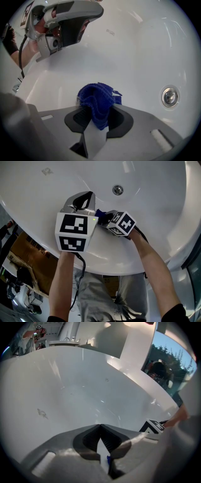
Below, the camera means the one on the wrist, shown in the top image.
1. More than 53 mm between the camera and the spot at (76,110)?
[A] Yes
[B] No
A
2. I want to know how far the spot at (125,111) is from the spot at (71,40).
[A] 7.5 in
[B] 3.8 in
A
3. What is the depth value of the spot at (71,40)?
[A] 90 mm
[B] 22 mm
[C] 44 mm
A
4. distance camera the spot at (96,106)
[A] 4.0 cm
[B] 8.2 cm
B
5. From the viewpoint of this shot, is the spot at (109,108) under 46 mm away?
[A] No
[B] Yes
A
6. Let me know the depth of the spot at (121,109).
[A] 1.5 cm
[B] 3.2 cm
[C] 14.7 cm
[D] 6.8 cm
D
